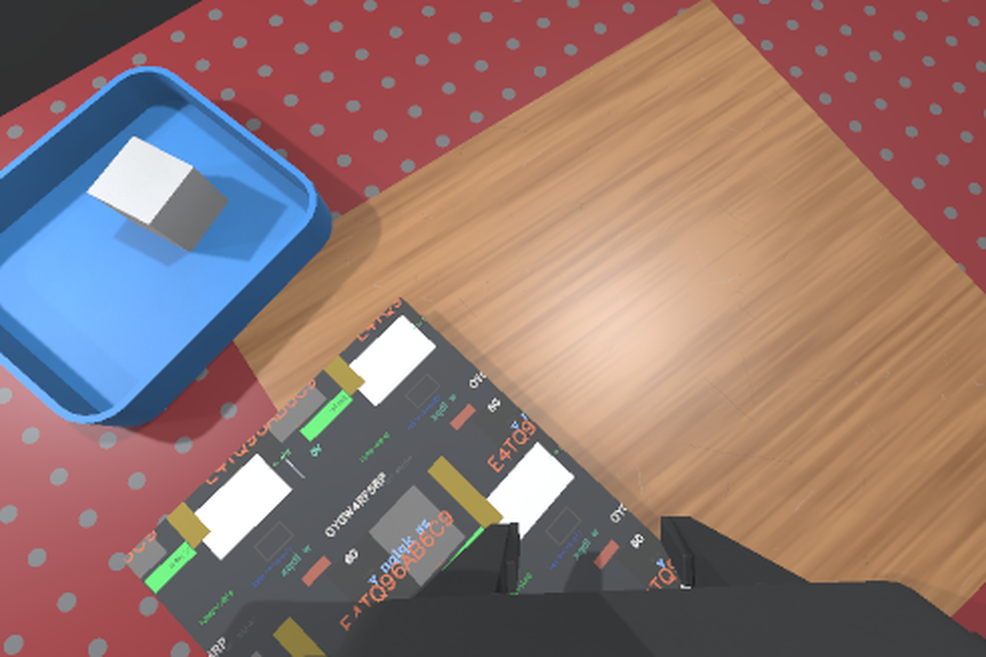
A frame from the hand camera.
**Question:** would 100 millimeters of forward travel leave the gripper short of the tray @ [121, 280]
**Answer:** no

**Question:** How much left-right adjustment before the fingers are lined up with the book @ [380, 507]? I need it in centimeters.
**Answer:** Estimate: 6.6 centimeters left.

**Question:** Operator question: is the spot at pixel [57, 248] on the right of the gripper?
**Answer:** no

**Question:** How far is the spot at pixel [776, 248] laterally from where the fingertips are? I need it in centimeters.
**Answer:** Around 8.7 centimeters right.

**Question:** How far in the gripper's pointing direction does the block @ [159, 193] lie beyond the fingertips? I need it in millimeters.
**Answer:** Estimated 55 millimeters.

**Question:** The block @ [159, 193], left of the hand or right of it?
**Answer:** Pretty sure it's left.

